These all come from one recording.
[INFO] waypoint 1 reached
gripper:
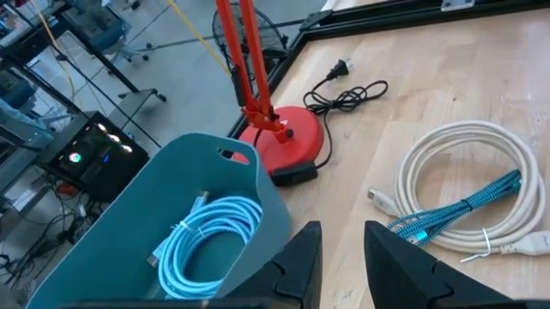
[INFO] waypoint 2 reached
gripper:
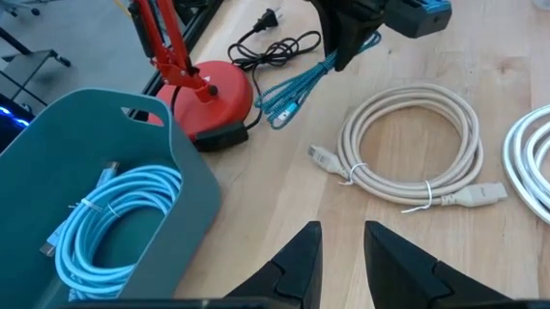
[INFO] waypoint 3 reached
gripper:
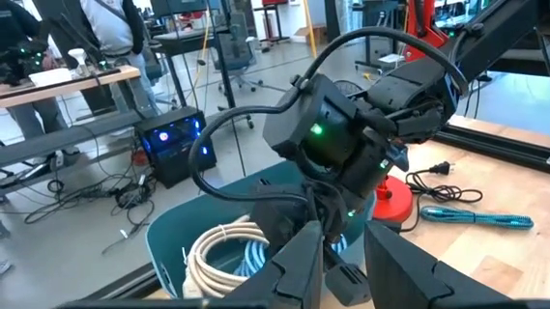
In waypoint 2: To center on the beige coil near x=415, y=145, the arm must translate right.
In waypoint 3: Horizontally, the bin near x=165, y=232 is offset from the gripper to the left.
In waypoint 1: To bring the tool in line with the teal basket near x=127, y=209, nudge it left.
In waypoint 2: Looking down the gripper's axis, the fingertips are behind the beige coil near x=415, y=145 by 22.0 centimeters.
